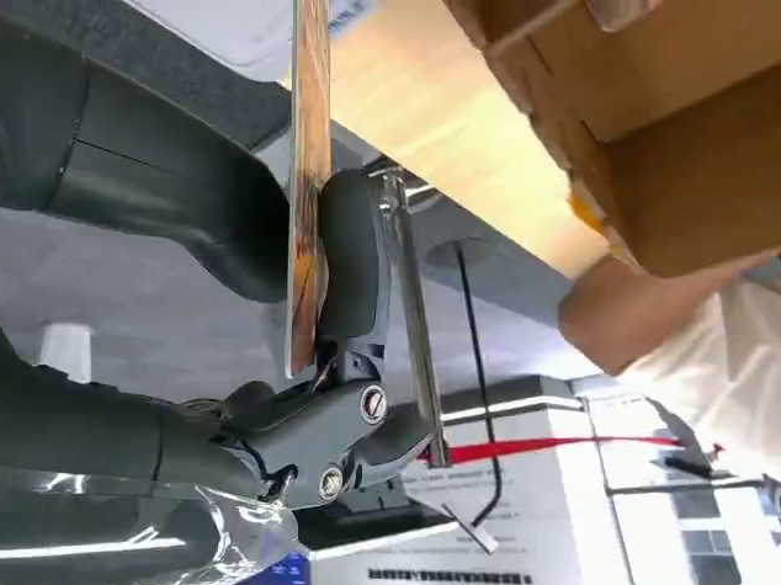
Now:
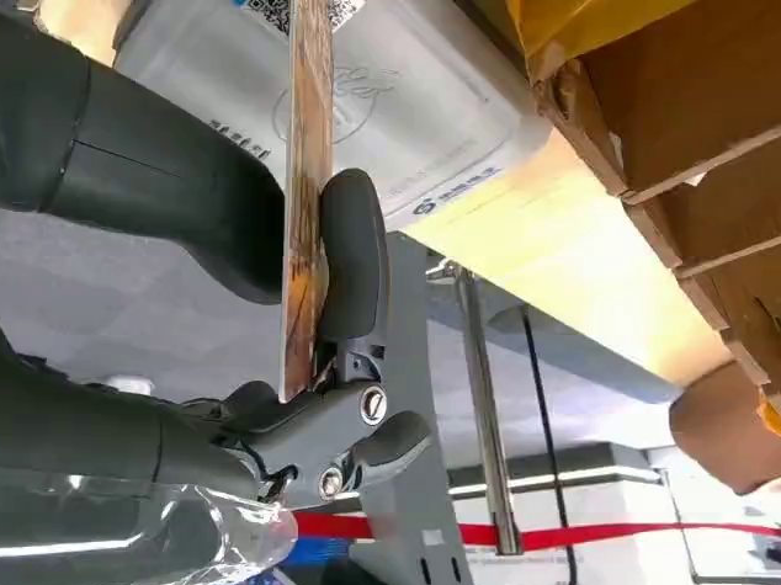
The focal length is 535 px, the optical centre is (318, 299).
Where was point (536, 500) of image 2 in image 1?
[468, 431]
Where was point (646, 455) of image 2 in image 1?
[570, 385]
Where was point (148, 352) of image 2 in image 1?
[85, 296]
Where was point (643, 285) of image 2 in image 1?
[529, 163]
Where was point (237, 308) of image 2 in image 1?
[175, 247]
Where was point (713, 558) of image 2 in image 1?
[624, 473]
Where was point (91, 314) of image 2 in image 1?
[21, 256]
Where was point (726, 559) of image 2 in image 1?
[634, 474]
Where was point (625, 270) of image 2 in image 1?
[510, 145]
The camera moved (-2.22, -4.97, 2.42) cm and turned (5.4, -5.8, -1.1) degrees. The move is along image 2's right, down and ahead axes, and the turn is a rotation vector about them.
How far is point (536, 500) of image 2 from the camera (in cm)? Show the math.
In image 1: (468, 431)
Lens distortion: small
Corrected for the turn = (468, 431) rotated by (-5.4, 5.8, 1.1) degrees = (531, 495)
Parallax in x = 531 − 536 = -5 px, too small to triangulate
Depth by eye ≈ 499.3 cm
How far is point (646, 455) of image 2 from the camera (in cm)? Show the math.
In image 1: (570, 385)
Lens distortion: small
Corrected for the turn = (570, 385) rotated by (-5.4, 5.8, 1.1) degrees = (644, 450)
Parallax in y = 450 − 455 = -5 px, too small to triangulate
Depth by eye ≈ 513.8 cm
